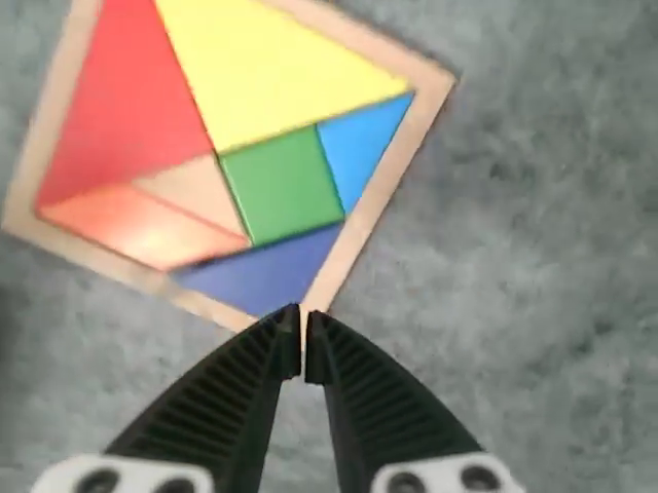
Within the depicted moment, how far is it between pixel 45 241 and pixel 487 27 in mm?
172

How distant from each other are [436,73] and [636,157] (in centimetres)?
8.0

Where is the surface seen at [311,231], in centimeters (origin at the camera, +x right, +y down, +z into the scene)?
(-0.4, -0.3, 16.8)

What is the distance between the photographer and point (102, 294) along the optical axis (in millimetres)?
187

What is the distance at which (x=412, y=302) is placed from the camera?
0.617 feet

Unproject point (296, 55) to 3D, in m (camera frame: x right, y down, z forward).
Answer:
(-0.009, -0.060, 0.151)

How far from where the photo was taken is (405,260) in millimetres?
183

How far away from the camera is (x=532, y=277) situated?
183mm

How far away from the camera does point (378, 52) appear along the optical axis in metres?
0.151

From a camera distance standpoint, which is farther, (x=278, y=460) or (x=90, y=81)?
(x=278, y=460)

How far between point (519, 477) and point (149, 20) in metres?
0.234

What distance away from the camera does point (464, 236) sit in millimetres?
179

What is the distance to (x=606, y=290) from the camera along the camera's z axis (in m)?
0.183

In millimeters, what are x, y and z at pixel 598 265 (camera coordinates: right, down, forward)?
(106, 10, 181)

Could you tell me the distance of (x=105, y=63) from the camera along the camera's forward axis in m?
0.152

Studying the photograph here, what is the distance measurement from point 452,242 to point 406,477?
11.8cm

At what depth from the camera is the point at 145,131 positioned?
0.157 metres

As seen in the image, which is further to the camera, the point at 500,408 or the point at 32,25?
the point at 500,408

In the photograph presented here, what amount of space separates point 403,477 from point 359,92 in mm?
118

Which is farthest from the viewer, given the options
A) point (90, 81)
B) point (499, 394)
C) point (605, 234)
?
point (499, 394)

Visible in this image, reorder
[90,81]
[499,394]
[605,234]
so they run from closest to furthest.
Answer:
[90,81]
[605,234]
[499,394]

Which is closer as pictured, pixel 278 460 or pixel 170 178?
pixel 170 178

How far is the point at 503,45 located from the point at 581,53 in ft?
0.087
